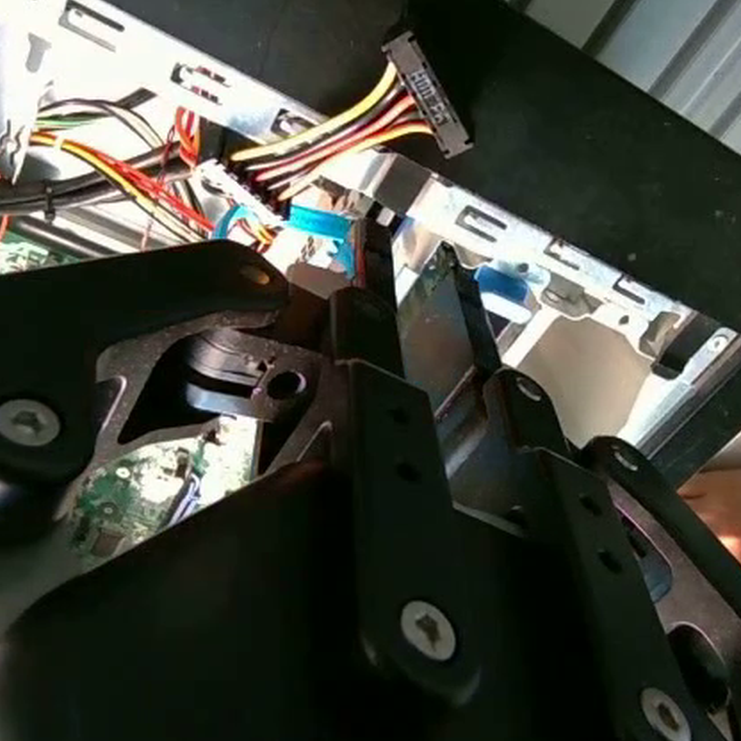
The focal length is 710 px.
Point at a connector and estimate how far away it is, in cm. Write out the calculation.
Location: (403, 52)
Edge pixels: (396, 38), (459, 152)
Span in pixels = sqrt((459 - 396)**2 + (152 - 38)**2) = 130 px
True span ~ 2.3 cm
Distance = focal length * true span / span in pixels = 710 * 2.3 / 130 = 12.6 cm
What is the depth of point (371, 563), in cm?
6.9
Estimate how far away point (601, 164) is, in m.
0.153
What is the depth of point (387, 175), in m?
0.156
